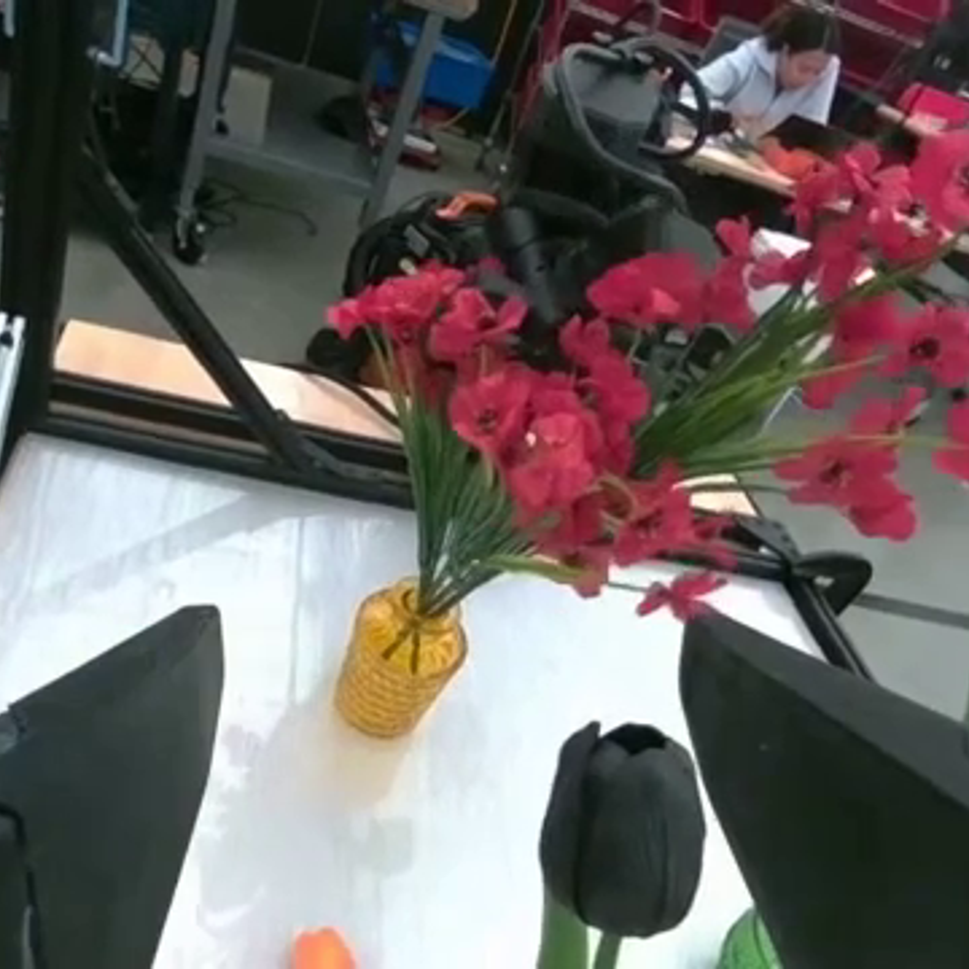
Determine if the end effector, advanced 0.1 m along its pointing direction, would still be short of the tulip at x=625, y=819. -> No.
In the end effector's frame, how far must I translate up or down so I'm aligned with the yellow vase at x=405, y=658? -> 0.224 m down.
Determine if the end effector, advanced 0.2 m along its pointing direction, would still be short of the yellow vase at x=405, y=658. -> Yes.
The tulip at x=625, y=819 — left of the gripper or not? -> No.
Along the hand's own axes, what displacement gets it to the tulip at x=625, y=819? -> 0.040 m right, 0.068 m down, 0.044 m forward.
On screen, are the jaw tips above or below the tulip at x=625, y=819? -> Above.
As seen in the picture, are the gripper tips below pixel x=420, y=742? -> No.
